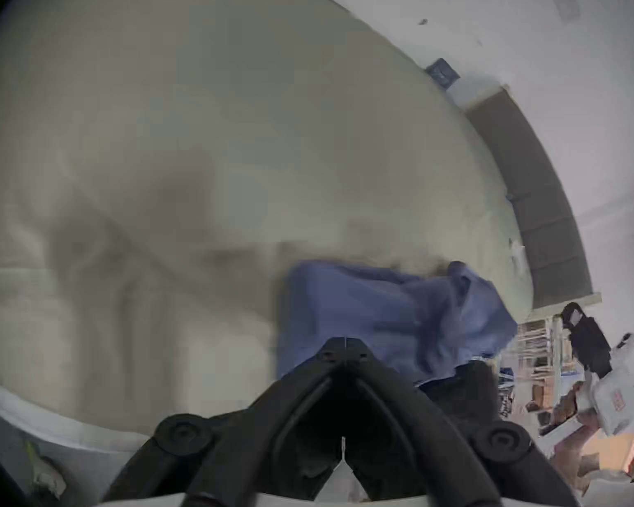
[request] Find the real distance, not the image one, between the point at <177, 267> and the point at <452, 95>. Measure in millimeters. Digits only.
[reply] 1501
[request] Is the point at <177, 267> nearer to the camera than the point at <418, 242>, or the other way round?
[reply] point at <177, 267>
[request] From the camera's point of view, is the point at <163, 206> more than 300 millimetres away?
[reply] no
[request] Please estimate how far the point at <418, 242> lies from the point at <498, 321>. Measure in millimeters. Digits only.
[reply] 199
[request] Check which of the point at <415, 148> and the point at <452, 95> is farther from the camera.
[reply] point at <452, 95>
